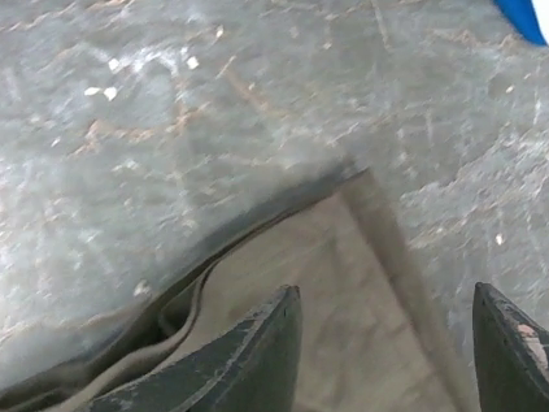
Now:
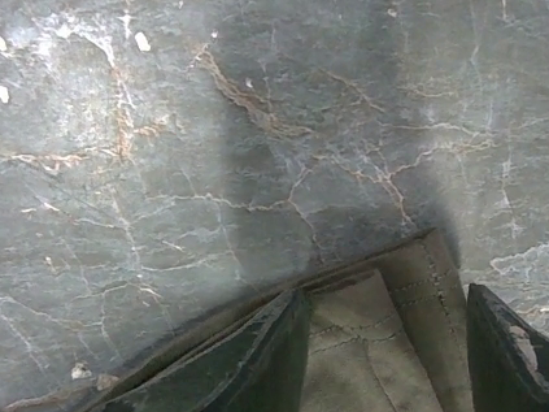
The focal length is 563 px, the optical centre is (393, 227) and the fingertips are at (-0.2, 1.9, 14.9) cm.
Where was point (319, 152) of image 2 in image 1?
[293, 126]
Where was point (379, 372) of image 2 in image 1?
[344, 261]
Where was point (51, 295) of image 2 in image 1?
[127, 228]
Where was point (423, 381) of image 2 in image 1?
[375, 263]
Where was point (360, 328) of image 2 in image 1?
[327, 240]
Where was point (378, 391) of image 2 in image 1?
[345, 277]
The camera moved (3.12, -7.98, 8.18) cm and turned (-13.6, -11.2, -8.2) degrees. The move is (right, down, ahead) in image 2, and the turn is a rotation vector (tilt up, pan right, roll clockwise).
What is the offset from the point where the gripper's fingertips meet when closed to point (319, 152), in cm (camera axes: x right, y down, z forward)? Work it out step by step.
Match in image 1: (293, 126)
Lens distortion: small
Without the rotation = (293, 126) rotated by (13.6, 11.2, 8.2) degrees = (427, -25)
Parallax in y = -25 − 152 = -177 px
Pixels from centre = -25 − 227 = -252 px
Depth = (focal length × move down − pixels from centre × move ahead) / parallax = (563 × (-7.98) − (-252) × 8.18) / (-177) = (-4492.74 − (-2061.36)) / (-177) = -2431.38 / (-177) = 13.7 cm
Right of the camera = (x − centre x) × depth / focal length = (319 − 393) × 13.7 / 563 = -1.8 cm
Down from the camera = (y − centre y) × depth / focal length = (152 − 227) × 13.7 / 563 = -1.8 cm
Offset = (right, down, depth) − fingertips = (-1.8, -1.8, 13.7) − (-0.2, 1.9, 14.9) = (-1.6, -3.7, -1.2) cm
Would the fingertips close on that exact spot? no
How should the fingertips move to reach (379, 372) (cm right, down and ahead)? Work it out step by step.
Match in image 1: (344, 261)
Lens distortion: small
Without the rotation = (344, 261) rotated by (13.6, 11.2, 8.2) degrees = (460, 127)
Parallax in y = 127 − 372 = -245 px
Pixels from centre = 127 − 227 = -100 px
Depth = (focal length × move down − pixels from centre × move ahead) / parallax = (563 × (-7.98) − (-100) × 8.18) / (-245) = (-4492.74 − (-818)) / (-245) = -3674.74 / (-245) = 15.0 cm
Right of the camera = (x − centre x) × depth / focal length = (379 − 393) × 15.0 / 563 = -0.4 cm
Down from the camera = (y − centre y) × depth / focal length = (372 − 227) × 15.0 / 563 = 3.9 cm
Offset = (right, down, depth) − fingertips = (-0.4, 3.9, 15.0) − (-0.2, 1.9, 14.9) = (-0.2, 2.0, 0.1) cm
Would the fingertips close on that exact spot? maybe
